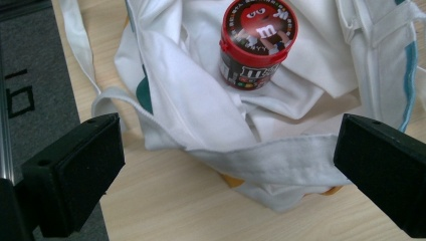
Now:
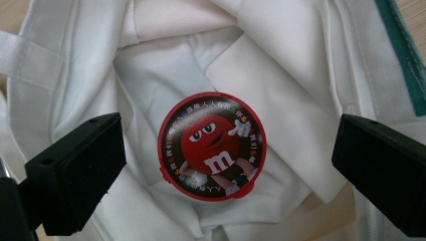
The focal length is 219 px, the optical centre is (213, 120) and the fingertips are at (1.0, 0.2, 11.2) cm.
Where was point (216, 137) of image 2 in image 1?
[265, 16]
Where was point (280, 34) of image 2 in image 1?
out of view
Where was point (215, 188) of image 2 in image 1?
[262, 48]
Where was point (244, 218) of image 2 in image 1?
[272, 105]
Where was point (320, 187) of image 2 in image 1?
[330, 87]
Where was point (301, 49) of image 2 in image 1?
out of view
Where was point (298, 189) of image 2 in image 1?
[313, 94]
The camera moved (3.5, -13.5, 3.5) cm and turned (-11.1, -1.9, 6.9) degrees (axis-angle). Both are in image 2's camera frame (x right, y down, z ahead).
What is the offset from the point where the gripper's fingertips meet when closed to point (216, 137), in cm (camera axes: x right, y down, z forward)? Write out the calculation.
Match in image 1: (265, 16)
Lens distortion: small
Without the rotation = (265, 16) rotated by (11.1, 1.9, -6.9) degrees = (262, -50)
Shift in y = -50 - 137 = -187 px
Pixels from centre = -50 - 120 = -170 px
Depth = (focal length * move down - pixels from centre * move ahead) / shift = (219 * (-13.5) - (-170) * 3.5) / (-187) = (-2956.5 - (-595)) / (-187) = -2361.5 / (-187) = 12.6 cm
Right of the camera = (x - centre x) * depth / focal length = (216 - 213) * 12.6 / 219 = 0.2 cm
Down from the camera = (y - centre y) * depth / focal length = (137 - 120) * 12.6 / 219 = 1.0 cm
Offset = (right, down, depth) - fingertips = (0.2, 1.0, 12.6) - (1.0, 0.2, 11.2) = (-0.8, 0.8, 1.4) cm
If I closed now, would that point be between the fingertips? maybe
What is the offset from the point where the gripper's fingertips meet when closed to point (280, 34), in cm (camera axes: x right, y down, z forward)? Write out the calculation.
Match in image 1: out of view, so can't triangulate
Depth by eye: about 16.7 cm
Right of the camera = (x - centre x) * depth / focal length = (280 - 213) * 16.7 / 219 = 5.1 cm
Down from the camera = (y - centre y) * depth / focal length = (34 - 120) * 16.7 / 219 = -6.6 cm
Offset = (right, down, depth) - fingertips = (5.1, -6.6, 16.7) - (1.0, 0.2, 11.2) = (4.1, -6.8, 5.5) cm
If I closed now, would that point be between the fingertips? no
